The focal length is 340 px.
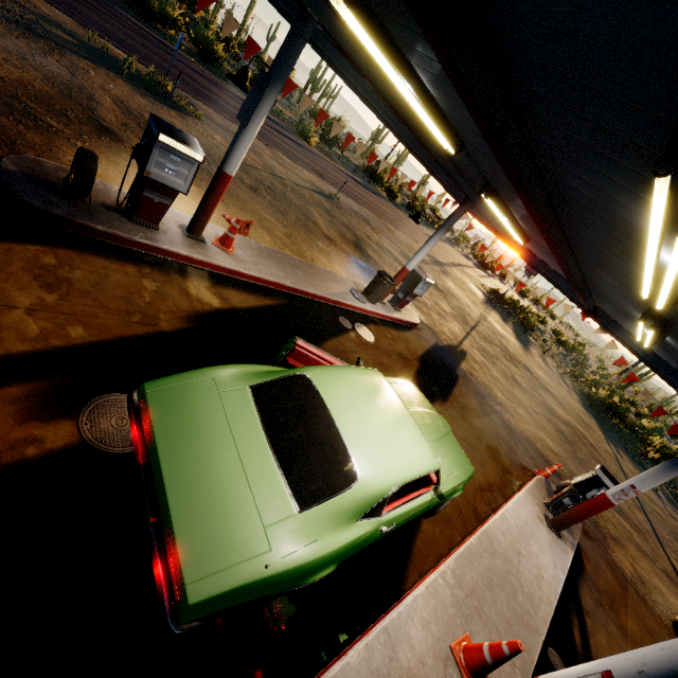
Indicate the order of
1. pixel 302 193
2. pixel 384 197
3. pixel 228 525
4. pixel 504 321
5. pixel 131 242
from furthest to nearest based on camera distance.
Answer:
pixel 384 197, pixel 504 321, pixel 302 193, pixel 131 242, pixel 228 525

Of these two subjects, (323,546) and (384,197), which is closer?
(323,546)

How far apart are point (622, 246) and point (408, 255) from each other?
57.0 ft

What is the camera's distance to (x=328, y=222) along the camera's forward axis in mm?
14141

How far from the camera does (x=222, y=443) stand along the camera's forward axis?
9.04 ft

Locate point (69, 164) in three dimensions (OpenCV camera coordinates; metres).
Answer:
(-4.62, -2.99, 5.81)

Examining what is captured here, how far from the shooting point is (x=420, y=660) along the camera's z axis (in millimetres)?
3441

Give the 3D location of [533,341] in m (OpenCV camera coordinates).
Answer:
(18.40, 0.25, 32.09)

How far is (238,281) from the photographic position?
22.1 ft

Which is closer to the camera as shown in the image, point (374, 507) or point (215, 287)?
point (374, 507)

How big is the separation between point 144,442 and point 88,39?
44.9 ft

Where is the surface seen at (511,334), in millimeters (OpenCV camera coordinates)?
(13148, -364, 25891)

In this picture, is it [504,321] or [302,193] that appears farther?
[504,321]

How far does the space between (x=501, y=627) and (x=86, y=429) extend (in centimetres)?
554

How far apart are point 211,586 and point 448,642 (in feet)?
10.6

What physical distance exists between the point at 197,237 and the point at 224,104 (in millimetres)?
13818

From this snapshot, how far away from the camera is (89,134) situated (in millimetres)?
6824

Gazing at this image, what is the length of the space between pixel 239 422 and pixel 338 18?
569 centimetres

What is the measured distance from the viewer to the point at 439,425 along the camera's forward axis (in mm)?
5633

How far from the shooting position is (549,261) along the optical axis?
9.45 m

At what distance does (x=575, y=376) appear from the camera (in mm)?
30609

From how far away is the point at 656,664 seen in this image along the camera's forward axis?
198 cm

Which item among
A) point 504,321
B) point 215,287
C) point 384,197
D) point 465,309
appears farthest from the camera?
point 384,197
